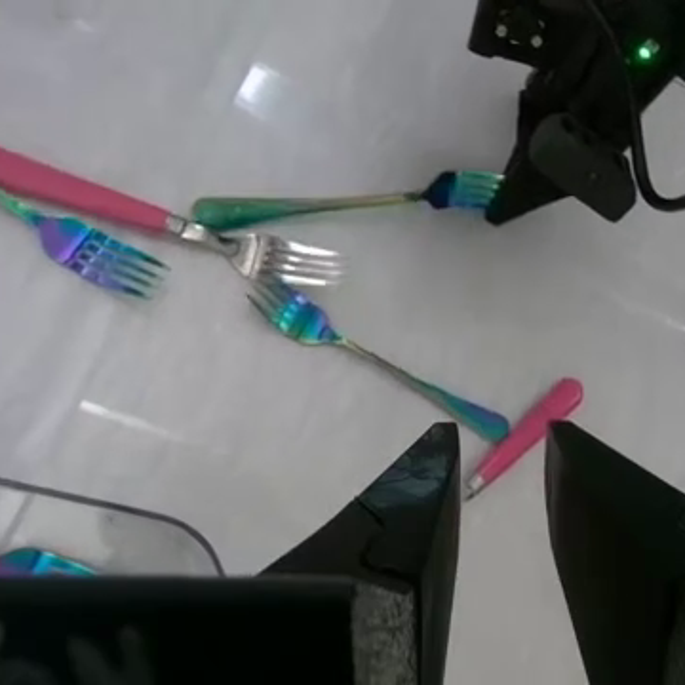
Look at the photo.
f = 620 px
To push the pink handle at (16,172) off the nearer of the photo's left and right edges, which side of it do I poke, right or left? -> Right
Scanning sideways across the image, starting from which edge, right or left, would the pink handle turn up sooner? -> Left
